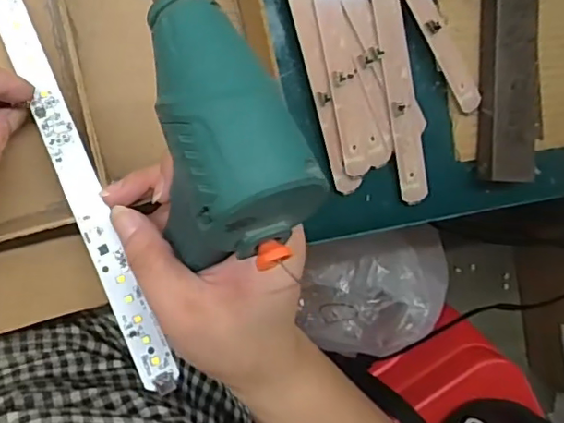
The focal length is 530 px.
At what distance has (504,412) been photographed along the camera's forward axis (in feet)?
2.427

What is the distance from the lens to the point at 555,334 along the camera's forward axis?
49.90 inches

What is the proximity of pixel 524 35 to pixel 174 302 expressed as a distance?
278 millimetres

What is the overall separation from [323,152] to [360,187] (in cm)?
3.4

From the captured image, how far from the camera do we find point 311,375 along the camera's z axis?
0.299 metres

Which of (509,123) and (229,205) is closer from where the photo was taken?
(229,205)

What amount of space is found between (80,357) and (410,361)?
507 mm

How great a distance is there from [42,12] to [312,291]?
0.642m

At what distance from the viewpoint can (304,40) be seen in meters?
0.318

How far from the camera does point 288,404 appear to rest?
0.944ft

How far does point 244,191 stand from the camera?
16.0 centimetres

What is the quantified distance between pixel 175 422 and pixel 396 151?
0.201 meters

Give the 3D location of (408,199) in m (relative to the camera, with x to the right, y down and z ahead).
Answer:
(0.075, -0.011, 0.363)

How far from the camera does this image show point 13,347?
33.9 centimetres

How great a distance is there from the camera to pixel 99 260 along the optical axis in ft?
0.836

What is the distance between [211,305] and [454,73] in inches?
8.80

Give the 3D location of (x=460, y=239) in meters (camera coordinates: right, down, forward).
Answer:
(0.386, 0.048, 1.364)

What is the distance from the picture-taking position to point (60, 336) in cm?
35.6

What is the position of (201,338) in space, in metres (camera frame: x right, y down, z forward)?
(-0.036, 0.052, 0.238)
